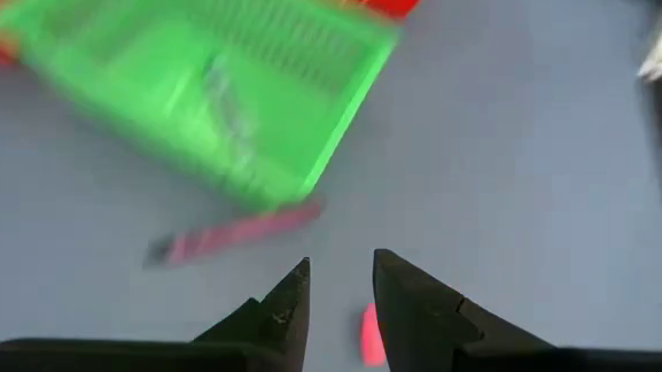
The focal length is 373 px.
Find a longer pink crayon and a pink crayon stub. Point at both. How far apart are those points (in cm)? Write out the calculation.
Longer pink crayon: at (233, 234), depth ≈ 18.9 cm
Pink crayon stub: at (370, 333), depth ≈ 17.9 cm
Offset in the image plane ≈ 8.2 cm
Depth offset = 18.9 - 17.9 = 1.0 cm
Total distance = √(offset in the image plane² + depth offset²) = √(8.2² + 1.0²) = 8.3 cm
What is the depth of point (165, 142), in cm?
18.2
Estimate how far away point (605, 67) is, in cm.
32.7
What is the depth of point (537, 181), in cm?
25.4
